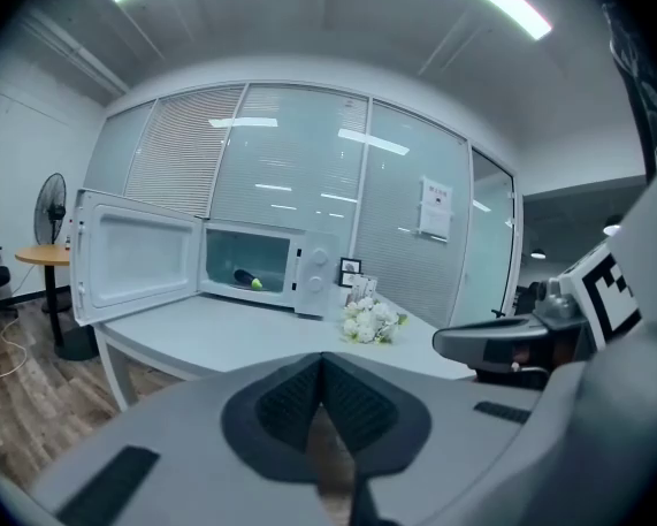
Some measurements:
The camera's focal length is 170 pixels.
Prompt: What's the 3D distance the eggplant at x=247, y=279 to the spot at pixel x=259, y=218 (millimetres)?
Response: 745 mm

Prompt: From this vantage point, how far off is the eggplant at x=247, y=279 (millimetres)?
Response: 527 mm

Prompt: Guess how far the spot at pixel x=307, y=151 is from the lens. Report lengths in millimetres.
Response: 1150 mm

Prompt: For this image, determine the depth of the spot at pixel x=189, y=199. Report lengths in millimetres.
Response: 1057 mm

Prompt: Tell me the distance between the camera and the spot at pixel x=259, y=218. Report lengths in millimetres.
Response: 1138 mm

